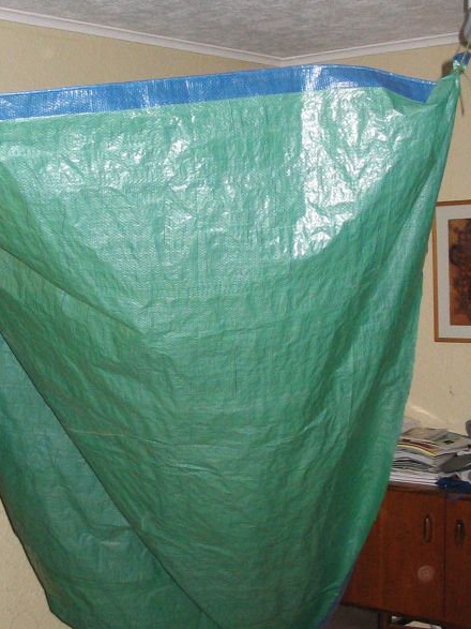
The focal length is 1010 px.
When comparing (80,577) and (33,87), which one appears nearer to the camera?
(80,577)

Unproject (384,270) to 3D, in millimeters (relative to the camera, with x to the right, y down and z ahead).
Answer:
(295, -86, 2039)

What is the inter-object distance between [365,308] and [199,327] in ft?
1.18

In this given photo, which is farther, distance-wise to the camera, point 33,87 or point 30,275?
point 33,87

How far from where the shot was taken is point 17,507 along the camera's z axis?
256 centimetres

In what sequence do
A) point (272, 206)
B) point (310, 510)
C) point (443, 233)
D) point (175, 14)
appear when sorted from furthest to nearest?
point (443, 233) > point (175, 14) > point (310, 510) > point (272, 206)

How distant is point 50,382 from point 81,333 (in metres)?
0.23

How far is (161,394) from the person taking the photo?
78.1 inches

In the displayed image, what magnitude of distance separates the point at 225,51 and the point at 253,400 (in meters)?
2.08

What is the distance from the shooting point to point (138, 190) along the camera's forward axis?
5.99 feet

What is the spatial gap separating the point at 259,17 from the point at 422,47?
2.45ft

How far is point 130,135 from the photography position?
5.94 ft

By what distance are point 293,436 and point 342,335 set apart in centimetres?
23

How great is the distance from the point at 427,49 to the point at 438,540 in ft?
5.67

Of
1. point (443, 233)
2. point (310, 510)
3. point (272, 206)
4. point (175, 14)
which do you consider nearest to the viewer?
point (272, 206)

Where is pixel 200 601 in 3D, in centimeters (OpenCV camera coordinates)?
(-8, 68, 237)

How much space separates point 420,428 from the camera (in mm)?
3782

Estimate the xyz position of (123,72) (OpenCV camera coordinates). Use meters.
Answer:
(-0.38, -0.82, 3.48)

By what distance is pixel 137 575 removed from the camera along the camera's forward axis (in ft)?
8.38

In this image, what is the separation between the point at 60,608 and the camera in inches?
108

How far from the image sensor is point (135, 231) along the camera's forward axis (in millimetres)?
1840

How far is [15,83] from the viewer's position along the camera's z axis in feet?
10.3

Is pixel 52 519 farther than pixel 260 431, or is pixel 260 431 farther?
pixel 52 519
